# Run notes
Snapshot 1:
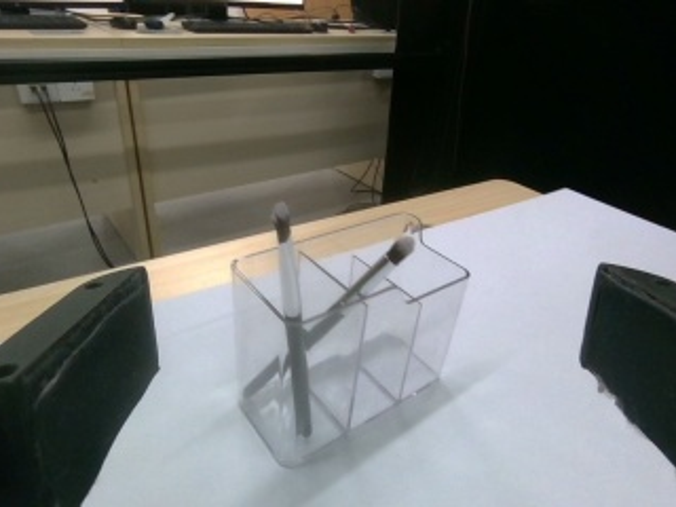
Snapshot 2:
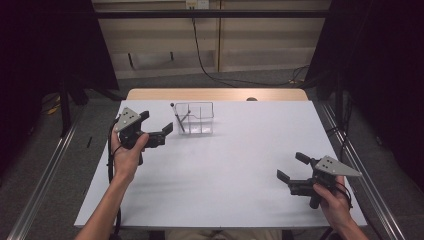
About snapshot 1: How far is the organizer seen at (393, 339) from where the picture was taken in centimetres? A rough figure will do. 25 cm.
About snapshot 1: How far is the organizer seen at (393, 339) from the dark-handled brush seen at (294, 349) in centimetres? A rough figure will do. 7 cm.
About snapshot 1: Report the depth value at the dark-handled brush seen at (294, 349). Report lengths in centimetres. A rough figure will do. 20 cm.
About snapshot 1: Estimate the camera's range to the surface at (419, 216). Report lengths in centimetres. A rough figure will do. 58 cm.
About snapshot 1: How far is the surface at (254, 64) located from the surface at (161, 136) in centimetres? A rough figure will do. 49 cm.
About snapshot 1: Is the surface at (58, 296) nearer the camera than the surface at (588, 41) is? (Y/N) Y.
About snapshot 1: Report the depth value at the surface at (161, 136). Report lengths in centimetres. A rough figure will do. 137 cm.
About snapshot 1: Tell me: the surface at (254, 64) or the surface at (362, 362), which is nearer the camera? The surface at (362, 362).
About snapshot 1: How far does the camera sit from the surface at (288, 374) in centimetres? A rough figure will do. 21 cm.
